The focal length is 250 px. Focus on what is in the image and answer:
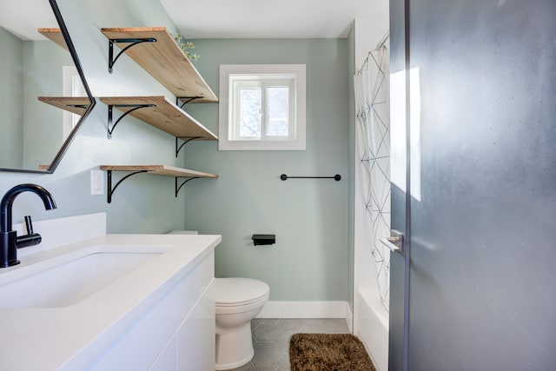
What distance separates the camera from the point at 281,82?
2.31m

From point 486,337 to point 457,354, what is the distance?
0.12 meters

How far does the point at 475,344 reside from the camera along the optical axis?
520 mm

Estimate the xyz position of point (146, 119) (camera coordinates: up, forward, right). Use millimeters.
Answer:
(390, 1483, -778)

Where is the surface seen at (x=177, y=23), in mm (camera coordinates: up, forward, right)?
(1288, 2000, -800)

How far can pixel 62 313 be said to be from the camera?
464 millimetres

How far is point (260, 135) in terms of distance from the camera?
2309mm

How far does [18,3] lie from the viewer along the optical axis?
31.2 inches

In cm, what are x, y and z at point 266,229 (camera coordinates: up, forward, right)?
(-39, 219, -10)

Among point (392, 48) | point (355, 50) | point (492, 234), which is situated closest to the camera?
point (492, 234)

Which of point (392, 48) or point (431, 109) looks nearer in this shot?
point (431, 109)

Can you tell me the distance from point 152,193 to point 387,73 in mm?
1637

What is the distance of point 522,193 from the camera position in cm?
42

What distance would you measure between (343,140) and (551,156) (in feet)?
6.08

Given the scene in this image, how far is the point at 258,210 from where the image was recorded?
220 centimetres

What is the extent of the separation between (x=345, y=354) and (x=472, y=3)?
6.21 feet

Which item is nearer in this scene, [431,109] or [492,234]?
[492,234]

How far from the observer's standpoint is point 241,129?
7.66 feet

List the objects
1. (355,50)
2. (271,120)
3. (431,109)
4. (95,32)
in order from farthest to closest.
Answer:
1. (271,120)
2. (355,50)
3. (95,32)
4. (431,109)

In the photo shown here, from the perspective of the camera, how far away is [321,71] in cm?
219

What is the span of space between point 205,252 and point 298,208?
4.24 ft

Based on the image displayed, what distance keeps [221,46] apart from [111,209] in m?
1.68

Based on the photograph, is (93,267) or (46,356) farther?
(93,267)
